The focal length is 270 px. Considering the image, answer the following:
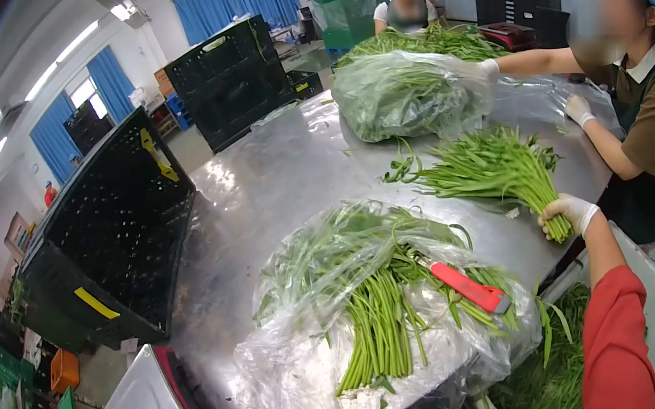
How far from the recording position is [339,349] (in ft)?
1.281

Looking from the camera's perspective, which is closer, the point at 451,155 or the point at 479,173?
the point at 479,173

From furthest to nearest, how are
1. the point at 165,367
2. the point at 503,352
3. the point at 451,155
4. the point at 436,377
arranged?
the point at 451,155
the point at 165,367
the point at 436,377
the point at 503,352

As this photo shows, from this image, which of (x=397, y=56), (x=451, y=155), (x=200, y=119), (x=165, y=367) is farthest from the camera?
(x=200, y=119)

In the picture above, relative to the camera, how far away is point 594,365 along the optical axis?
139mm

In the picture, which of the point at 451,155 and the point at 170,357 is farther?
the point at 451,155

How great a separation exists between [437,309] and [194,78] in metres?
1.498

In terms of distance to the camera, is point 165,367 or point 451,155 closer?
point 165,367

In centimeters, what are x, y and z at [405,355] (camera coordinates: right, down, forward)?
(10.9, 22.3, 34.7)

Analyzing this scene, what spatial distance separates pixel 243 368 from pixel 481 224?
0.502 metres

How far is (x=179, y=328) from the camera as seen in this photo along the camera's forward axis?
540 mm

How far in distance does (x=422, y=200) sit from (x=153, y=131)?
2.843 feet

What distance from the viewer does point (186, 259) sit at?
2.310 feet

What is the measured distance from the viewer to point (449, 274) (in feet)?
1.297

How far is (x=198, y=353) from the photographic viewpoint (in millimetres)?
481

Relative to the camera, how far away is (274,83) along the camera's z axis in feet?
4.739

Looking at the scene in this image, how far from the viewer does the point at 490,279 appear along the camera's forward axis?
359mm

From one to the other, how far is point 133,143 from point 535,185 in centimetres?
116.2

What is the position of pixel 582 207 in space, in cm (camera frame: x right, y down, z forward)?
(39.5, -0.4, 29.1)

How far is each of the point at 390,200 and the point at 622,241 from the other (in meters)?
0.708

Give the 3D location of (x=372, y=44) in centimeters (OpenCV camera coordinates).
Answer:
(13.8, -58.2, 86.0)

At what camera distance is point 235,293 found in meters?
0.547

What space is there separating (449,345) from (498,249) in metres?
0.192
